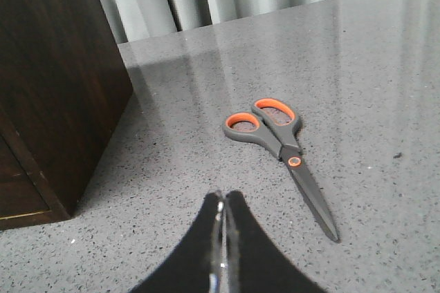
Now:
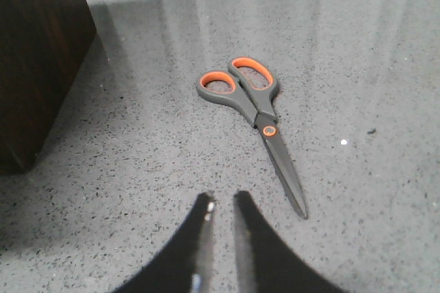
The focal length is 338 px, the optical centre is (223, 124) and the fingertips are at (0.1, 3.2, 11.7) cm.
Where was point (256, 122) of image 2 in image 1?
[281, 154]
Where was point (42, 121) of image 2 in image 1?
[84, 169]
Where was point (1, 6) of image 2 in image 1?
[52, 70]
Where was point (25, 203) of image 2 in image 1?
[69, 243]
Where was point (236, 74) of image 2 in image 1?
[260, 113]
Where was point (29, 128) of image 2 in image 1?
[72, 176]
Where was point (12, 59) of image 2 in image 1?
[58, 114]
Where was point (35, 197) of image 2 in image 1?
[77, 237]
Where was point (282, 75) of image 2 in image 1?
[304, 112]
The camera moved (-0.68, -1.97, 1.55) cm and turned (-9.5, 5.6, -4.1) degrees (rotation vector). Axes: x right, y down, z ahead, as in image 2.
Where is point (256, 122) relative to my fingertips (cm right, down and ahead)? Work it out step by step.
In image 1: (281, 154)
Lens distortion: small
Corrected for the turn = (281, 154) rotated by (9.5, -5.6, 4.1) degrees = (247, 101)
Shift in y = 101 - 122 = -21 px
Pixels from centre = 101 - 124 = -23 px
Depth = (focal length × move down - pixels from centre × move ahead) / shift = (338 × (-1.97) - (-23) × 1.55) / (-21) = (-665.86 - (-35.65)) / (-21) = -630.21 / (-21) = 30.0 cm
Right of the camera = (x - centre x) × depth / focal length = (256 - 223) × 30.0 / 338 = 2.9 cm
Down from the camera = (y - centre y) × depth / focal length = (122 - 124) × 30.0 / 338 = -0.2 cm
Offset = (right, down, depth) - fingertips = (2.9, -0.2, 30.0) - (0.1, 3.2, 11.7) = (2.8, -3.4, 18.3) cm
Is that point where the fingertips would close? no
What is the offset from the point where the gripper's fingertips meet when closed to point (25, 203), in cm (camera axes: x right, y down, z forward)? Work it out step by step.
In image 1: (69, 243)
Lens distortion: small
Corrected for the turn = (69, 243) rotated by (9.5, -5.6, 4.1) degrees = (28, 175)
Shift in y = 175 - 203 = -28 px
Pixels from centre = 175 - 124 = 51 px
Depth = (focal length × move down - pixels from centre × move ahead) / shift = (338 × (-1.97) - 51 × 1.55) / (-28) = (-665.86 - 79.05) / (-28) = -744.91 / (-28) = 26.6 cm
Right of the camera ≈ -15.4 cm
Down from the camera ≈ 6.2 cm
Offset = (right, down, depth) - fingertips = (-15.4, 6.2, 26.6) - (0.1, 3.2, 11.7) = (-15.5, 3.0, 14.9) cm
Is that point where the fingertips would close? no
